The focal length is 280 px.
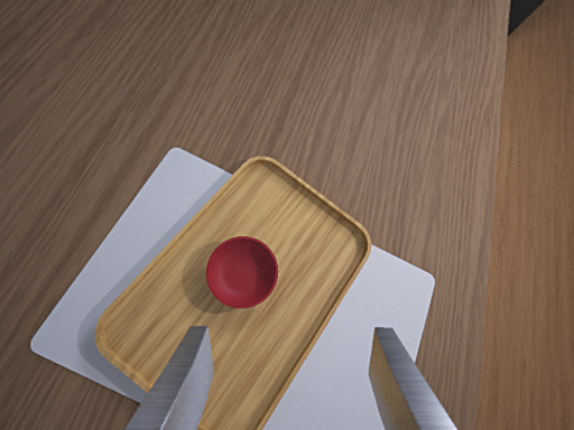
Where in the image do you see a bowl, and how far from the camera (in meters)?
(241, 272), 0.337 meters

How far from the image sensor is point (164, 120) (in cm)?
38.8

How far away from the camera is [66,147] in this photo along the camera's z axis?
1.162 ft

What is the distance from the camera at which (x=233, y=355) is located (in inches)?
12.31

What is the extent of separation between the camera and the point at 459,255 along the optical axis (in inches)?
15.94

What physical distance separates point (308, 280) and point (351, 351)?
9.6 centimetres

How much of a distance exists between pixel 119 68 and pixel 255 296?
0.367 m

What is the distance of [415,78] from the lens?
0.496 metres

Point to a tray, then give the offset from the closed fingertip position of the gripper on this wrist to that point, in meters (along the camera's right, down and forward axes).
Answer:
(247, 336), offset (-0.046, 0.087, 0.216)

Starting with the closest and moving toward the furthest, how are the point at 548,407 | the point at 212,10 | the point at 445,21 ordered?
1. the point at 212,10
2. the point at 445,21
3. the point at 548,407

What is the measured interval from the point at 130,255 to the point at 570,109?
7.874 feet

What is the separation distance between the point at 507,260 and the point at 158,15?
1.561 meters

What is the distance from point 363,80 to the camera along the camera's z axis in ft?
1.554

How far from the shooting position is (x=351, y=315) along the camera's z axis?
35.2cm

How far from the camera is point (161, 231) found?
1.123ft

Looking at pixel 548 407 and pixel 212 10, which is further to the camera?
pixel 548 407

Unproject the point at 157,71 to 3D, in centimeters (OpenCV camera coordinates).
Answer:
(-18.7, -20.8, 41.0)

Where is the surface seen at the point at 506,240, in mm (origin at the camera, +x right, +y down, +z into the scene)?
(1022, 118, 1325)

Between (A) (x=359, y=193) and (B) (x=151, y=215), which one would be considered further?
(A) (x=359, y=193)
